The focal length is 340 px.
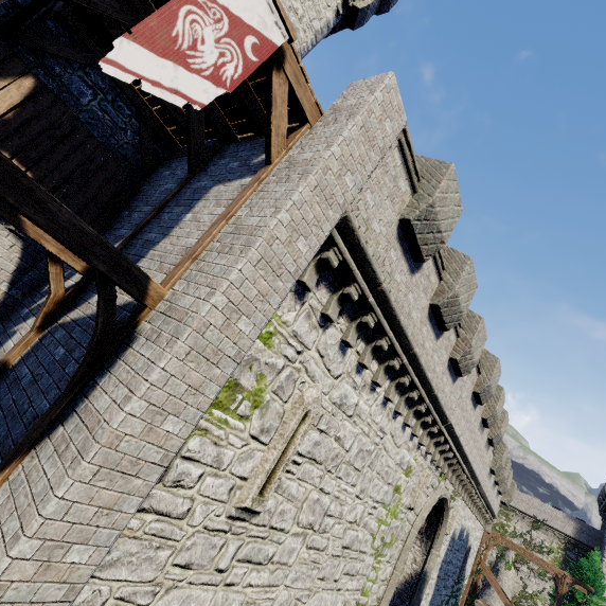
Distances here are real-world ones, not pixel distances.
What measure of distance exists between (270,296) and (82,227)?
94.2 inches

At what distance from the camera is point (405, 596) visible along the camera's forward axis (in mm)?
15734

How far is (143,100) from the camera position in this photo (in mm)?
9009

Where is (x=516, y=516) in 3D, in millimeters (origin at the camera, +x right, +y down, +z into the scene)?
(33145, 33010, 51147)

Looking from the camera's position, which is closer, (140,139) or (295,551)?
(295,551)

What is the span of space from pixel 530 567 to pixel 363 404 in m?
61.0

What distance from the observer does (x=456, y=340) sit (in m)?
11.2

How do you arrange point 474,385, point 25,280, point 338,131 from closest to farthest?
point 338,131, point 25,280, point 474,385

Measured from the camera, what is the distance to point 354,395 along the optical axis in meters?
8.09

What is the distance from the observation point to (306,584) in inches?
322

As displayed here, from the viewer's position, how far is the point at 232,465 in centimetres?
570

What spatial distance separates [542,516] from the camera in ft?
162

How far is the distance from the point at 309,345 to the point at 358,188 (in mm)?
3026

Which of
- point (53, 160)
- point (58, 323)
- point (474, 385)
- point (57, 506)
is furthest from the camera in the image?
point (474, 385)

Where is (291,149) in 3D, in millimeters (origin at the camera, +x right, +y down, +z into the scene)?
(-177, -2680, 5945)

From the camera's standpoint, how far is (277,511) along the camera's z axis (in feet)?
22.3

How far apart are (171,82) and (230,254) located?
7.16 ft

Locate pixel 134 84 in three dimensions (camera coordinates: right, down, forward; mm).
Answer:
(-4243, -5532, 8748)

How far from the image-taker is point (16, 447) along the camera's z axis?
13.8 ft

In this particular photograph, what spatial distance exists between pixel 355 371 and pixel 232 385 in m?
3.47

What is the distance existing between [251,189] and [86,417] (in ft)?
12.8

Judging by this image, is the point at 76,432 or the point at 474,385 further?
the point at 474,385

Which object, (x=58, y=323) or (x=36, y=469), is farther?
(x=58, y=323)
